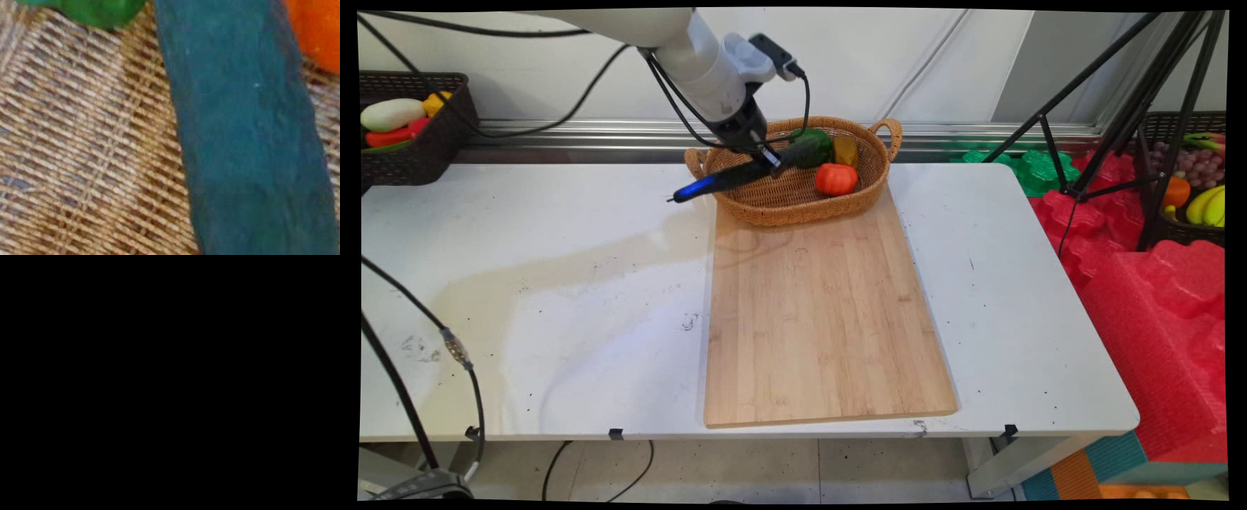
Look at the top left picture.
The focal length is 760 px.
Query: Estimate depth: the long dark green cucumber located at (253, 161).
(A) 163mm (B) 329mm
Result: A
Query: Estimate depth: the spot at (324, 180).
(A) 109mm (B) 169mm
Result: B
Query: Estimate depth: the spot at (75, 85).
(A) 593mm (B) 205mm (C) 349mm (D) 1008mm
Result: C
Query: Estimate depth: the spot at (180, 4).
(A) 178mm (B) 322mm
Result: A
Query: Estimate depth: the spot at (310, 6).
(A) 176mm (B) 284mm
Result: B
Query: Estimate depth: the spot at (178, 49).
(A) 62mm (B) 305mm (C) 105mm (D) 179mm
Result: D
